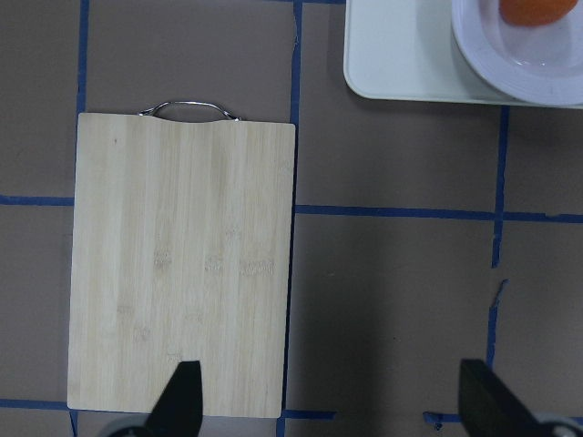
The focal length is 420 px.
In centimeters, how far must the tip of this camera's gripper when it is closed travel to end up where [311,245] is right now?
32.2

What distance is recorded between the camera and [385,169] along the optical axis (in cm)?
48.0

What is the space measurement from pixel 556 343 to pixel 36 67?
67.0 cm

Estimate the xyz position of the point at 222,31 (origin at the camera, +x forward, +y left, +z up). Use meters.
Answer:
(0.472, 0.082, 0.209)

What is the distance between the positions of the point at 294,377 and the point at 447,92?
37.0cm

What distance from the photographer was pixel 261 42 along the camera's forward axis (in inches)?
18.63

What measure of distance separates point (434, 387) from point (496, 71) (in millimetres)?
366

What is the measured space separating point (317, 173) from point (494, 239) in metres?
0.216

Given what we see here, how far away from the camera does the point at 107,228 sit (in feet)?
1.527

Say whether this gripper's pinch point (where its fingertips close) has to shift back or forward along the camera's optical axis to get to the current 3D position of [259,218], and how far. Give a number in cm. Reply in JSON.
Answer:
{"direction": "forward", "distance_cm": 30.5}

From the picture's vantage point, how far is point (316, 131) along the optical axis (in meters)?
0.477

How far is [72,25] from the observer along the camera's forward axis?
46.7 cm

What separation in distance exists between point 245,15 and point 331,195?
22.4cm

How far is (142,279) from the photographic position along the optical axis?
1.530ft

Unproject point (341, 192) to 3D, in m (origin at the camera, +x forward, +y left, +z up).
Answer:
(0.480, -0.052, 0.029)

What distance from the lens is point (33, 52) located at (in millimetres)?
467

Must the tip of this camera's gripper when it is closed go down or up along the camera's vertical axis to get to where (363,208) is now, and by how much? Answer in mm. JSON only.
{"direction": "up", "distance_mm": 70}

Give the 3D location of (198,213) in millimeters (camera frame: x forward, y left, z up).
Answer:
(461, 107, 5)

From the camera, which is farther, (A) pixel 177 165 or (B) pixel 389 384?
(B) pixel 389 384

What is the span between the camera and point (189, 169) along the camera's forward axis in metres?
0.459

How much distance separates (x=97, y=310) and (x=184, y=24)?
33.5cm

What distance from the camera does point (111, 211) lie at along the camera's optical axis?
0.464 metres

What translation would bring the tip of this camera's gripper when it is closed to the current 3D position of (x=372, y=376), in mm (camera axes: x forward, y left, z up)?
(328, -77, -126)
